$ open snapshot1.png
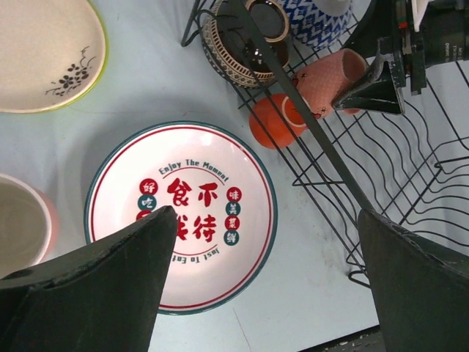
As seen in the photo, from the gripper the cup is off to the left.
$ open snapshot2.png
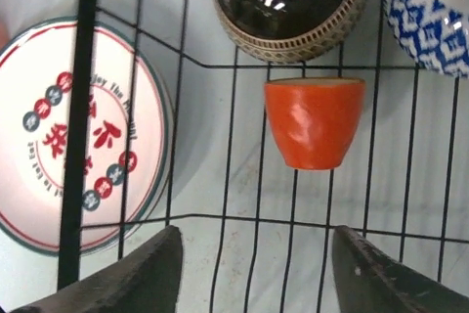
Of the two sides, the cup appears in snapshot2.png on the right.
